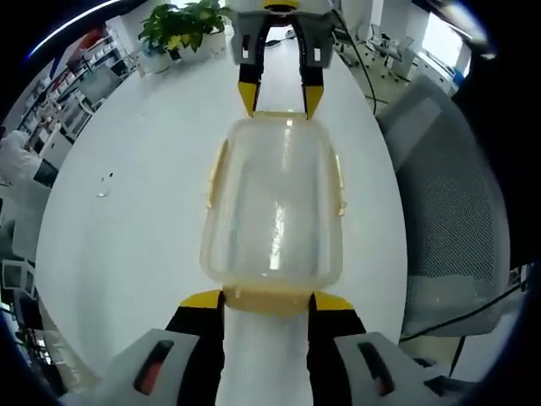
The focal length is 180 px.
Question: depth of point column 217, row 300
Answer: 94mm

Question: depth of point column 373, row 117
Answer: 319mm

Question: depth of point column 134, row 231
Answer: 242mm

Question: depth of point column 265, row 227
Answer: 175mm

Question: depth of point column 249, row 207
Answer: 183mm

